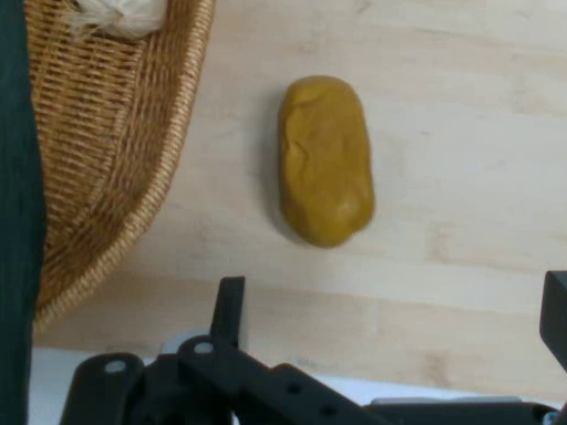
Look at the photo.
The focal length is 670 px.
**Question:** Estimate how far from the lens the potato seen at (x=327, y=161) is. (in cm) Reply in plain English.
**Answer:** The potato seen at (x=327, y=161) has a depth from the camera of 34.5 centimeters.

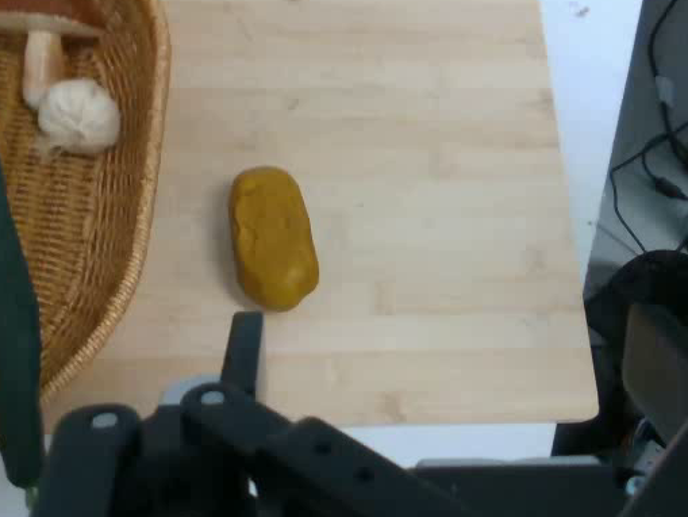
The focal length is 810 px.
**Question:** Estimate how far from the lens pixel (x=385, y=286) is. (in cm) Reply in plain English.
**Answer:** Pixel (x=385, y=286) has a depth from the camera of 54.2 centimeters.

